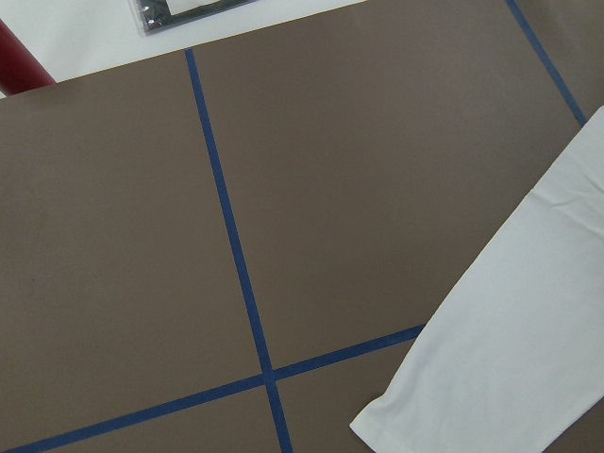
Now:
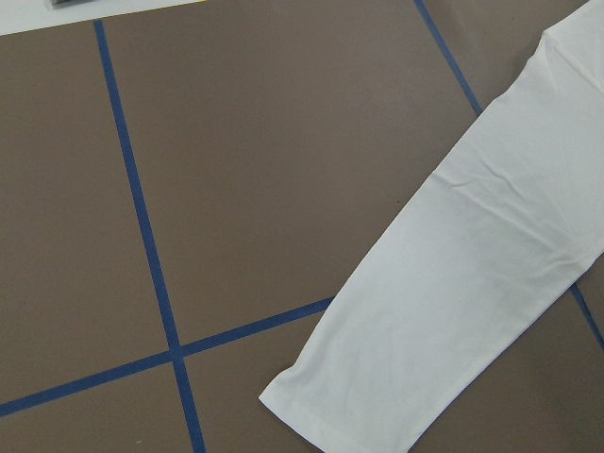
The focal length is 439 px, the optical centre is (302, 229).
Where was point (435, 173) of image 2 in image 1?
[533, 191]
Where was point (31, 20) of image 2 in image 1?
[125, 47]
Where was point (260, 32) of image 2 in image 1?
[344, 49]
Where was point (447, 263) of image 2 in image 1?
[548, 291]
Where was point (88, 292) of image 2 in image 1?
[186, 314]
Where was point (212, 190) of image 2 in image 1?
[300, 214]
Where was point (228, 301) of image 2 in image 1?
[318, 326]
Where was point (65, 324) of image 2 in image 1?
[167, 345]
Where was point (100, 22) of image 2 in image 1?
[190, 51]
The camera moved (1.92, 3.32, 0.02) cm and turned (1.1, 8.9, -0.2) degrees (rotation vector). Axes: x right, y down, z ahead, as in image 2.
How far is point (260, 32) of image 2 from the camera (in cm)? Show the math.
Same point in image 1: (344, 49)
Lens distortion: small
With the camera's turn undone = (344, 49) rotated by (-1.1, -8.9, 0.2) degrees = (276, 59)
Disparity in y = 59 - 32 = 27 px
Pixels from centre = 59 - 229 = -170 px
Depth = (focal length * move down - pixels from centre * move ahead) / disparity = (439 * 3.32 - (-170) * 0.02) / 27 = (1457.48 - (-3.4)) / 27 = 1460.88 / 27 = 54.1 cm
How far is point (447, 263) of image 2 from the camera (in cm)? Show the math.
Same point in image 1: (548, 291)
Lens distortion: small
With the camera's turn undone = (548, 291) rotated by (-1.1, -8.9, 0.2) degrees = (465, 296)
Disparity in y = 296 - 263 = 33 px
Pixels from centre = 296 - 229 = 67 px
Depth = (focal length * move down - pixels from centre * move ahead) / disparity = (439 * 3.32 - 67 * 0.02) / 33 = (1457.48 - 1.34) / 33 = 1456.14 / 33 = 44.1 cm
